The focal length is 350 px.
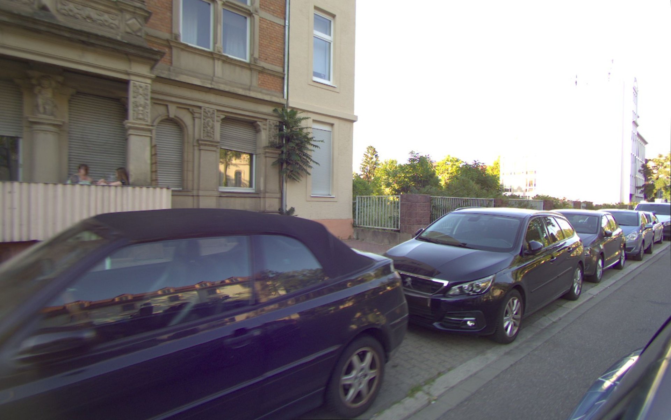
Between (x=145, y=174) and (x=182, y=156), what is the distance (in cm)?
110

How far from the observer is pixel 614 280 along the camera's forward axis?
7243 millimetres

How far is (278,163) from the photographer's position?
10.9 meters

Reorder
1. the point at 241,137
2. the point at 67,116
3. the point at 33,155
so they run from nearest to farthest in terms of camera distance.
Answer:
the point at 33,155 → the point at 67,116 → the point at 241,137

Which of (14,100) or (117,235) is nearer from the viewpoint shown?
(117,235)

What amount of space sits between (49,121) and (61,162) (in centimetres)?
86

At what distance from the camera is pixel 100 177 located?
8277 millimetres

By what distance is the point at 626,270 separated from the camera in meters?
8.31

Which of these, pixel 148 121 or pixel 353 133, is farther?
pixel 353 133

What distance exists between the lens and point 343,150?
40.8 feet

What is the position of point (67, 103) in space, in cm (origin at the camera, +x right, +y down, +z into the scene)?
(-590, -220, 775)

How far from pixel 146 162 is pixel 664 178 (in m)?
77.4

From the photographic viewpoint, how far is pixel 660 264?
933 centimetres

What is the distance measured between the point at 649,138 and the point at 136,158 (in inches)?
3954

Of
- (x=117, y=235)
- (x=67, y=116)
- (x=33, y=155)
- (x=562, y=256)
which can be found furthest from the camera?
(x=67, y=116)

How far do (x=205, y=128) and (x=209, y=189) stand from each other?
5.13ft

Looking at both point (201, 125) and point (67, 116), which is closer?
point (67, 116)

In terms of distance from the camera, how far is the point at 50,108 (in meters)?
7.12

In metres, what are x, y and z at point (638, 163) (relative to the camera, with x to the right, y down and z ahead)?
(52.92, -7.06, 59.77)

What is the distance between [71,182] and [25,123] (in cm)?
197

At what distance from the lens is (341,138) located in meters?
12.3

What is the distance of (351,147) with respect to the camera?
12630mm

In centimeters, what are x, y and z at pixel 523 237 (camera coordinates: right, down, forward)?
(248, 39, 446)
